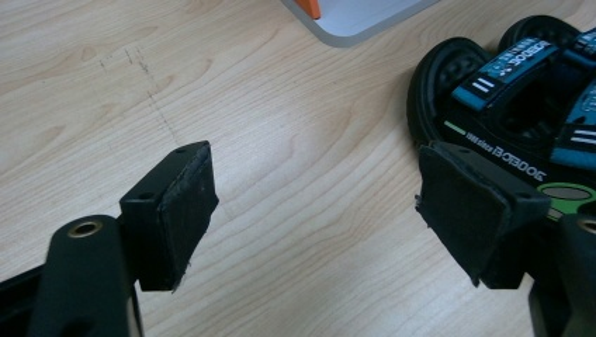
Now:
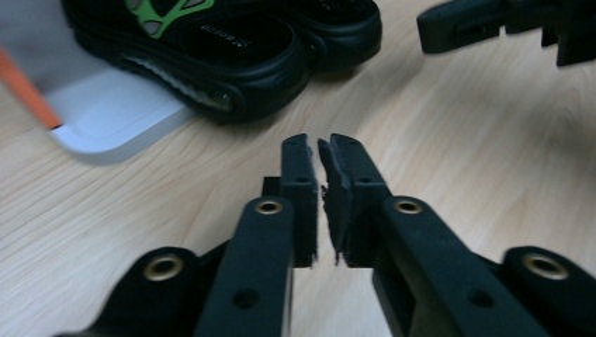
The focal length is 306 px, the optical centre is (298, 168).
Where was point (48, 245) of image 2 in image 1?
[315, 84]
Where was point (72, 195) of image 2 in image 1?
[323, 61]
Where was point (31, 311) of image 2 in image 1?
[313, 113]
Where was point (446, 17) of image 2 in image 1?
out of view
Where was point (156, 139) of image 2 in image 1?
[368, 37]
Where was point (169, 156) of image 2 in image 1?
[377, 49]
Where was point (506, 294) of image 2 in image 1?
on the gripper
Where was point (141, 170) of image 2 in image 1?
[360, 54]
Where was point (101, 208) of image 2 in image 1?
[340, 71]
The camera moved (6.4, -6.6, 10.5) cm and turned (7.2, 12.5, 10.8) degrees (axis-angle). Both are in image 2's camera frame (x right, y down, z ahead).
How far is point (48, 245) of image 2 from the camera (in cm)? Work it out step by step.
In image 1: (315, 84)
Lens distortion: small
With the camera's turn undone = (315, 84) rotated by (-7.2, -12.5, -10.8) degrees = (236, 128)
Disparity in x = 236 − 48 = 188 px
Pixels from centre = 236 − 298 = -62 px
Depth = (focal length × move right − pixels from centre × move ahead) ÷ disparity = (306 × 6.4 − (-62) × 10.5) ÷ 188 = (1958.4 − (-651)) ÷ 188 = 2609.4 ÷ 188 = 13.9 cm
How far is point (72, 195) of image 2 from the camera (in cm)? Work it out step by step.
In image 1: (323, 61)
Lens distortion: small
With the camera's turn undone = (323, 61) rotated by (-7.2, -12.5, -10.8) degrees = (240, 105)
Disparity in x = 240 − 72 = 168 px
Pixels from centre = 240 − 298 = -58 px
Depth = (focal length × move right − pixels from centre × move ahead) ÷ disparity = (306 × 6.4 − (-58) × 10.5) ÷ 168 = (1958.4 − (-609)) ÷ 168 = 2567.4 ÷ 168 = 15.3 cm
